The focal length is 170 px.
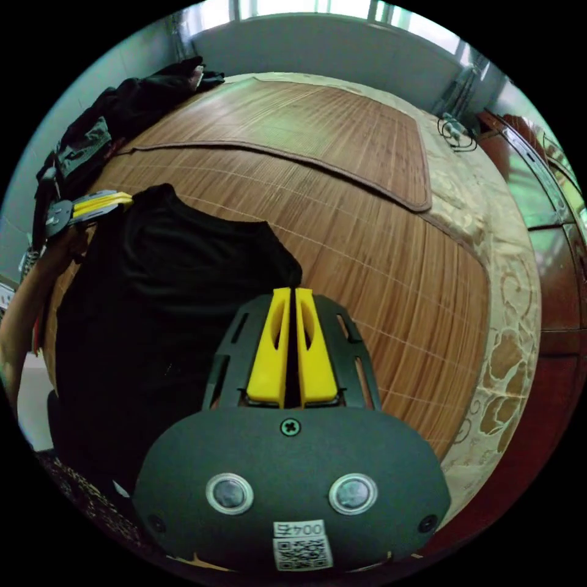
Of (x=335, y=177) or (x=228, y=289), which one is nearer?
(x=228, y=289)

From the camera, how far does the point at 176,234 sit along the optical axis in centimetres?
19.2

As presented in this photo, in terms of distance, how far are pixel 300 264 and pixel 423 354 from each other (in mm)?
202

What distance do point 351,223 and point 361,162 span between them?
0.15 meters

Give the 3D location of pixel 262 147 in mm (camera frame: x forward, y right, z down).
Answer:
(231, -59, -267)

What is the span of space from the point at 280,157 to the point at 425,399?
1.425 feet

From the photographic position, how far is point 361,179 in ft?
0.74

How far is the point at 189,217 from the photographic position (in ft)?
0.65

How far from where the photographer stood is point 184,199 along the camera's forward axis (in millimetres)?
209

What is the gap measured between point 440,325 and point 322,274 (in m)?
0.19

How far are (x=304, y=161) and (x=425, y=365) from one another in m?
0.36

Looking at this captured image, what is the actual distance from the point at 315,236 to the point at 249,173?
15.4 centimetres

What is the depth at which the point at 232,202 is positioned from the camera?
0.687 ft

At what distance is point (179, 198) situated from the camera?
210mm

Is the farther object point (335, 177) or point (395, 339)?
point (335, 177)

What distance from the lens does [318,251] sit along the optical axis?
0.663 ft

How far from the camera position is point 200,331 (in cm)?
18.1

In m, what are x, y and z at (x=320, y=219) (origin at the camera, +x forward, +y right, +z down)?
(0.211, 0.034, -0.103)

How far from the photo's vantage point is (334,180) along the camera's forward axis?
225 millimetres

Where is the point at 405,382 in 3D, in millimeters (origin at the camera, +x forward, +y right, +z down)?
(175, 141, 109)
